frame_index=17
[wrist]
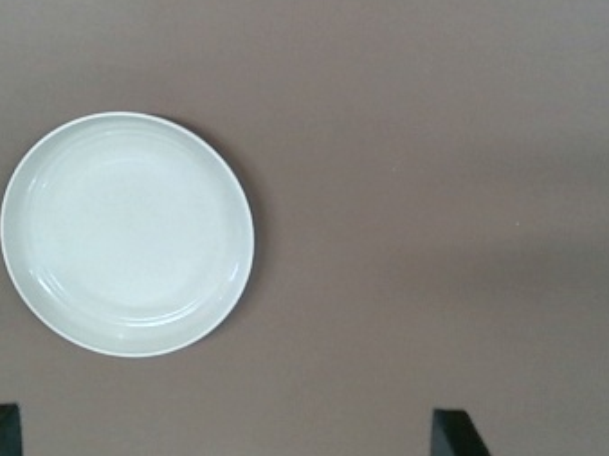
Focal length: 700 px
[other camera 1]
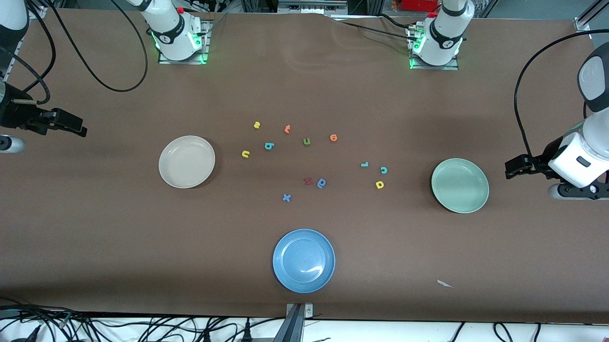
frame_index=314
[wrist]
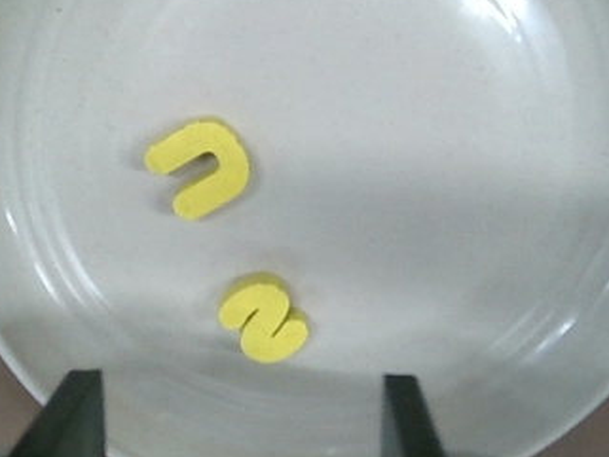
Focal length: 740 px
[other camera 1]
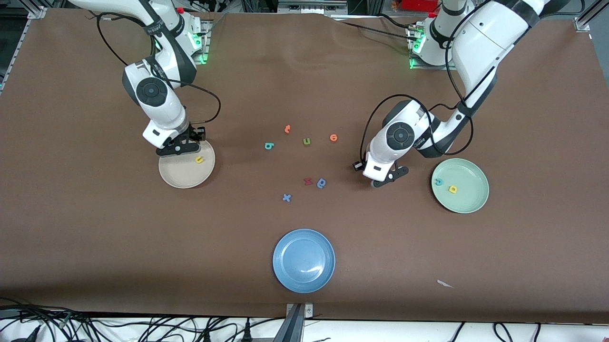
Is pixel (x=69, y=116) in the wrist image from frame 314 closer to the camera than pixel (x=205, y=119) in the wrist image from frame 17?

yes

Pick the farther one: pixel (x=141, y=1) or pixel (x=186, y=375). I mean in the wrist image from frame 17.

pixel (x=186, y=375)

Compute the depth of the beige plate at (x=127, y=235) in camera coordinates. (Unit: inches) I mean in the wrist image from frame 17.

approx. 22.0 inches

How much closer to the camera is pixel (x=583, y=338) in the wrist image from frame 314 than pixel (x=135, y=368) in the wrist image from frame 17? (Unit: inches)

15.2 inches

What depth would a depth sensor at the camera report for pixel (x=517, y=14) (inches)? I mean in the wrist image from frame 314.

approx. 7.6 inches

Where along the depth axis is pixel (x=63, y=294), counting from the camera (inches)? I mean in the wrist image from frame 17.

approx. 22.5 inches

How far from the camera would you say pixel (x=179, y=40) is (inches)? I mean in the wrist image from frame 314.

approx. 7.4 inches

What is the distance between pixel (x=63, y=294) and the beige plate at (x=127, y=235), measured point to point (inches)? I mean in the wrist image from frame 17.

approx. 2.9 inches

